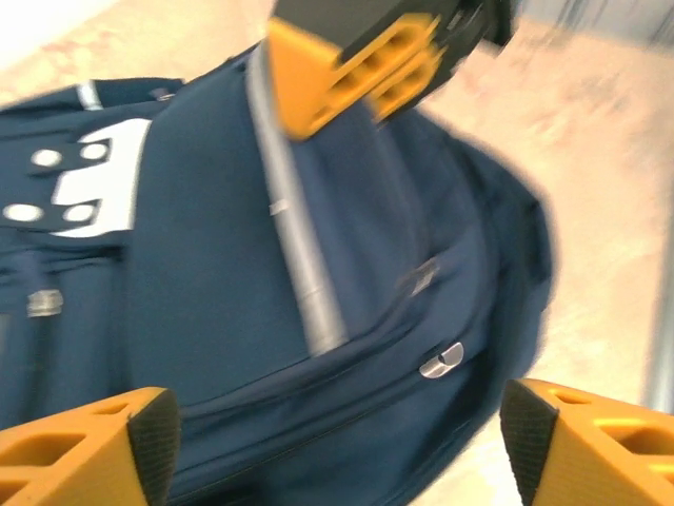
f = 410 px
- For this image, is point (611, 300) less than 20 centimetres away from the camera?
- No.
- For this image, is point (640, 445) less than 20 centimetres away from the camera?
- Yes.
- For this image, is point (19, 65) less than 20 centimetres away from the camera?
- No.
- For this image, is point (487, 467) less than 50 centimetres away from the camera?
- Yes.
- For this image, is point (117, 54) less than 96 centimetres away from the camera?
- Yes.
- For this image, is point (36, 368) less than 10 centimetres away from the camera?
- No.
